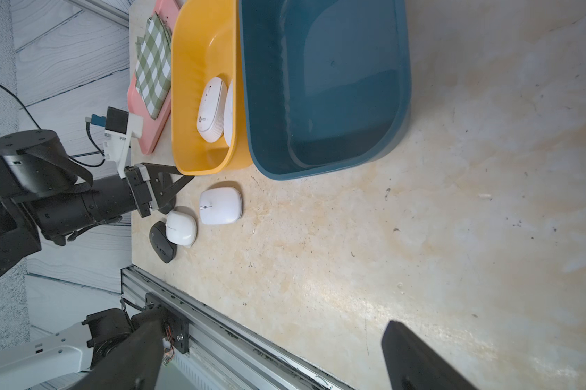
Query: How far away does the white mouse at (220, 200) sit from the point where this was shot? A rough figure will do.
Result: Approximately 382 millimeters
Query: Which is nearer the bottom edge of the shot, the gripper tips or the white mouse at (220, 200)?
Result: The gripper tips
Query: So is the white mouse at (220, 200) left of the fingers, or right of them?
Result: Left
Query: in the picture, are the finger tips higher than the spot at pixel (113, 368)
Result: Yes
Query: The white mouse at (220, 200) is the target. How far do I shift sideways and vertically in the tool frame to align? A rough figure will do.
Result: Left by 92 millimeters / down by 93 millimeters
